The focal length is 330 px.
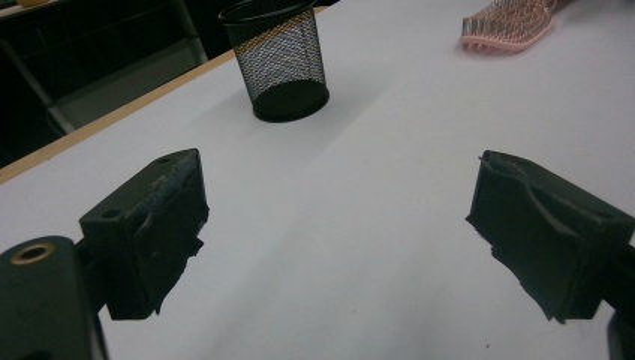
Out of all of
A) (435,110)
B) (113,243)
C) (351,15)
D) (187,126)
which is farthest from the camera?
(351,15)

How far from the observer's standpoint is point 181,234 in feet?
0.281

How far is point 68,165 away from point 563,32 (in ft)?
1.856

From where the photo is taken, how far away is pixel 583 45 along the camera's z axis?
33.5 centimetres

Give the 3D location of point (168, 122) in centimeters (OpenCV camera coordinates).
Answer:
(-17.2, -6.7, 37.3)

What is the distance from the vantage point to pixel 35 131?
135.0 centimetres

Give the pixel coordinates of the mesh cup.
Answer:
(279, 60)

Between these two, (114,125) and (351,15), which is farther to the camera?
(351,15)

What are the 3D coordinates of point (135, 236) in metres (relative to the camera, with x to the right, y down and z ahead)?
(-0.038, 0.012, 0.068)

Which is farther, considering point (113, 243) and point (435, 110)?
point (435, 110)

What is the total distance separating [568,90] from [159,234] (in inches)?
13.27

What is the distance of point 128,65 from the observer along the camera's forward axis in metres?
1.583

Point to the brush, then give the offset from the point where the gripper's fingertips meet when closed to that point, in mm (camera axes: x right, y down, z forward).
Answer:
[509, 21], offset (204, -167, 243)

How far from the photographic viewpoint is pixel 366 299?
16.7cm

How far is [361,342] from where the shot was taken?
0.496ft

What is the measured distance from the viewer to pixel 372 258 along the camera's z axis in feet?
0.609

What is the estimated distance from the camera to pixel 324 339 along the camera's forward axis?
0.155 meters

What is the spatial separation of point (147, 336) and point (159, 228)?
132 mm

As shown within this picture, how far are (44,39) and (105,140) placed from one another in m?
1.395
